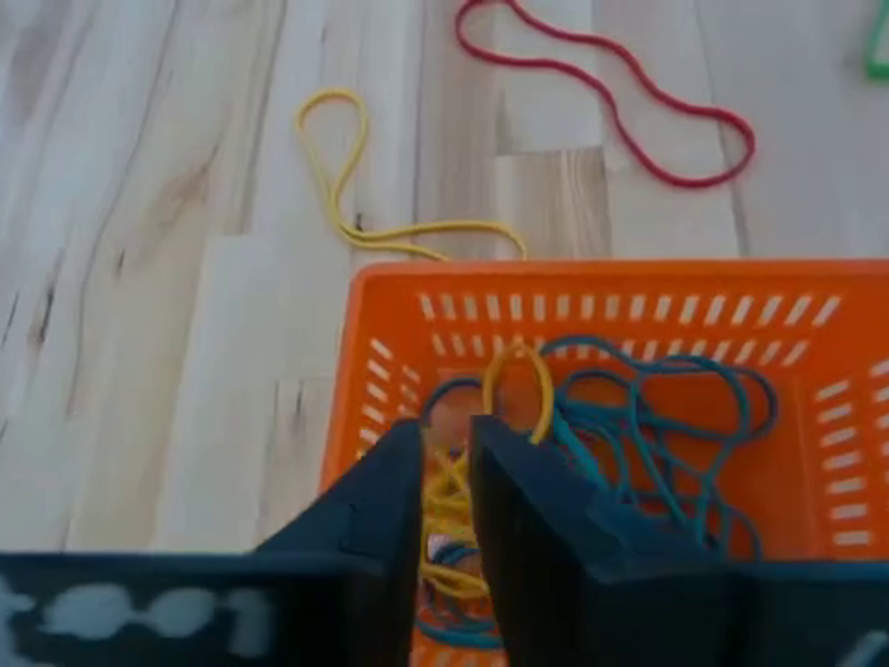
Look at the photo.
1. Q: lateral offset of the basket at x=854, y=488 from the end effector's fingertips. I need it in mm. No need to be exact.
Looks like 118 millimeters right.
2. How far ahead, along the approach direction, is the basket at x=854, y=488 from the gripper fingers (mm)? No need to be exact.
45 millimeters forward.
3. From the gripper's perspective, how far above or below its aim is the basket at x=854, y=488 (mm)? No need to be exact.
I'd say 40 millimeters down.
